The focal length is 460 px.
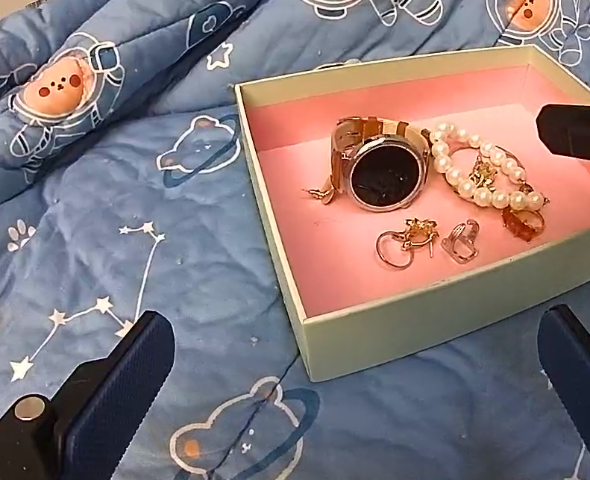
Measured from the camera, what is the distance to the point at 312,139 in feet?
0.883

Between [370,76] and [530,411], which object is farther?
[370,76]

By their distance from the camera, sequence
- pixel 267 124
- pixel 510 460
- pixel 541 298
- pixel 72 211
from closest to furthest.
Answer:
pixel 510 460 → pixel 541 298 → pixel 72 211 → pixel 267 124

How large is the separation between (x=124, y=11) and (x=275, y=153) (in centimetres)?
13.0

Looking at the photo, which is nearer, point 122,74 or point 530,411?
point 530,411

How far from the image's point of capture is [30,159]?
0.228 meters

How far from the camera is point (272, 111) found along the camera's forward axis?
249 mm

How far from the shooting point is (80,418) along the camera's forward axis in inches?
2.93

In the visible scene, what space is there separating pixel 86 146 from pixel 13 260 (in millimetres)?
93

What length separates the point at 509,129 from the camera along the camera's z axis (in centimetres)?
26.8

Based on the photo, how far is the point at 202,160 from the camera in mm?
255

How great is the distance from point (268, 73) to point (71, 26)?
14.0 centimetres

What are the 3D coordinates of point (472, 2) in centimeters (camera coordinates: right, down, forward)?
(12.4, -16.8, 27.7)

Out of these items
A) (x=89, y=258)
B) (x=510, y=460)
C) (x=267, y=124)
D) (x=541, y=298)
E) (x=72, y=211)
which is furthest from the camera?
(x=267, y=124)

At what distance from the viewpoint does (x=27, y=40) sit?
234 millimetres

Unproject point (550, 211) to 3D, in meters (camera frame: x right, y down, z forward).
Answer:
(0.138, -0.013, 0.220)

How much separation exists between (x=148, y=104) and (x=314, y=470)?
0.814 ft

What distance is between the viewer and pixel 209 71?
0.283 metres

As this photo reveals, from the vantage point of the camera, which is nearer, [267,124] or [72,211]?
[72,211]

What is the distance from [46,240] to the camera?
21.5 cm

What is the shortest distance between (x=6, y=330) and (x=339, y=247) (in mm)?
165

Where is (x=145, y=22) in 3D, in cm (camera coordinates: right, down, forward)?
(-9.4, -12.6, 24.2)

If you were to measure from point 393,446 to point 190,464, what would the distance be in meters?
0.073
